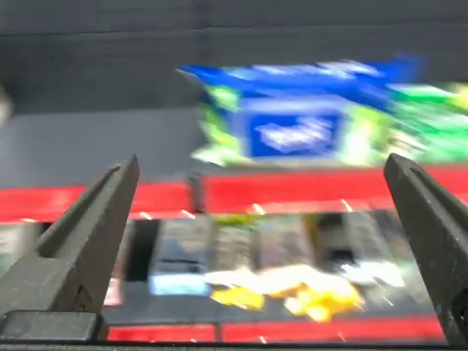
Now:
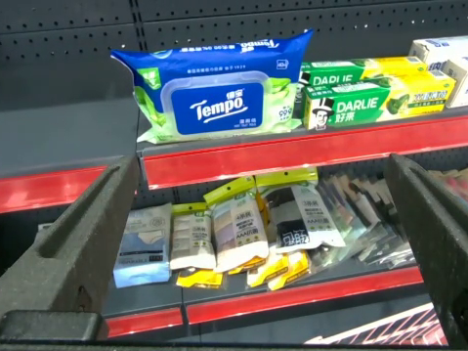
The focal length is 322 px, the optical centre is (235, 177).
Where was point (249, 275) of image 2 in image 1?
[290, 299]
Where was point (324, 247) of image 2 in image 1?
[378, 284]
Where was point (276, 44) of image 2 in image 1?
[366, 68]
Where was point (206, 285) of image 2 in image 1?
[245, 304]
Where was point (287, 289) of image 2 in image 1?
[331, 322]
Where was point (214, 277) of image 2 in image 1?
[254, 297]
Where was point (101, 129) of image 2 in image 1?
[158, 141]
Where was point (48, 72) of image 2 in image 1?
[109, 76]
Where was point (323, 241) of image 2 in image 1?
[375, 275]
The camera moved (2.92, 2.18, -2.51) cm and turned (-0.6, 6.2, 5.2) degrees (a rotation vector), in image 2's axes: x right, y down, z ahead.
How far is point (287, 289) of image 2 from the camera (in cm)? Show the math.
Same point in image 1: (331, 322)
Lens distortion: small
With the camera's turn undone = (331, 322) rotated by (0.6, -6.2, -5.2) degrees = (306, 307)
Parallax in x = 306 - 287 = 19 px
Pixels from centre = 306 - 235 = 71 px
Depth = (focal length × move right - pixels from centre × move ahead) / parallax = (322 × 2.92 - 71 × (-2.51)) / 19 = (940.24 - (-178.21)) / 19 = 1118.45 / 19 = 58.9 cm
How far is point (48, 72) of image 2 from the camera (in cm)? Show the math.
Same point in image 1: (109, 76)
Lens distortion: small
With the camera's turn undone = (109, 76) rotated by (0.6, -6.2, -5.2) degrees = (57, 81)
Parallax in x = 57 - 48 = 9 px, too small to triangulate
Depth ≈ 48.0 cm
